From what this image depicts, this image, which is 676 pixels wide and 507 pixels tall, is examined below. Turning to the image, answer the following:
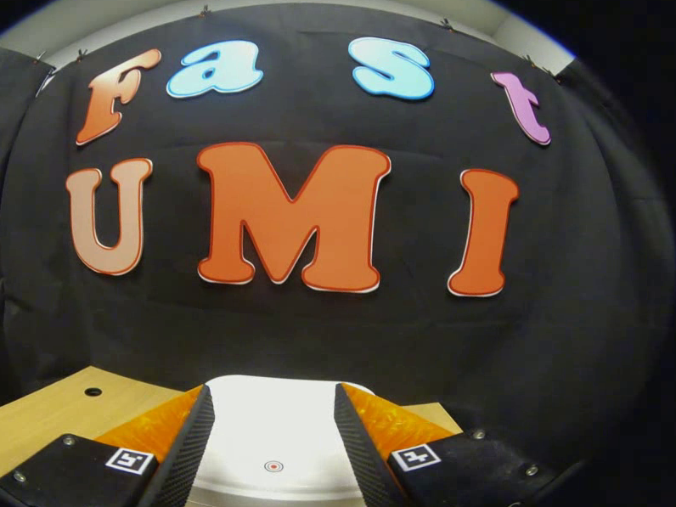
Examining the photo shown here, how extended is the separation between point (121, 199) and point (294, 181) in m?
0.388

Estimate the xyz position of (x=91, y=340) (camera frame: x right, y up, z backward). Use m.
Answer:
(-0.711, -0.288, -0.511)

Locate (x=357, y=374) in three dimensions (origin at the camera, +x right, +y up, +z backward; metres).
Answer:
(0.056, -0.302, -0.551)

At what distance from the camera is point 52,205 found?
41.1 cm

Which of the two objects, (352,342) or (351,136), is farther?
(352,342)

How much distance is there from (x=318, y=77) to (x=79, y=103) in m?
0.689

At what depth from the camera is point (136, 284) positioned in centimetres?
48.7

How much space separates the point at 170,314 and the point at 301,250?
34.6cm

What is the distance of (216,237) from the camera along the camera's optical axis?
467 millimetres

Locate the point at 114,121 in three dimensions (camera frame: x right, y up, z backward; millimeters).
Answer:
(-501, 391, -412)

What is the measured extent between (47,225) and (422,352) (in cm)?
104.1

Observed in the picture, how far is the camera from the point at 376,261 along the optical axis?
0.492 meters

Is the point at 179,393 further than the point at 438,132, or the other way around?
the point at 179,393

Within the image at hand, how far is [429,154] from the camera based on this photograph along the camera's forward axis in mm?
461

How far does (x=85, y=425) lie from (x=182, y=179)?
26.53 inches

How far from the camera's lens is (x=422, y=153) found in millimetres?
460

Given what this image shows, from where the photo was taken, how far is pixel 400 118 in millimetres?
449

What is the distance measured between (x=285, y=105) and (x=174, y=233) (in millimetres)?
363

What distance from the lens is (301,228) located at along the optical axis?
0.466m

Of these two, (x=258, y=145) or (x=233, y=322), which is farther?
(x=233, y=322)

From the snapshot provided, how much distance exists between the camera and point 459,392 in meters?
0.589
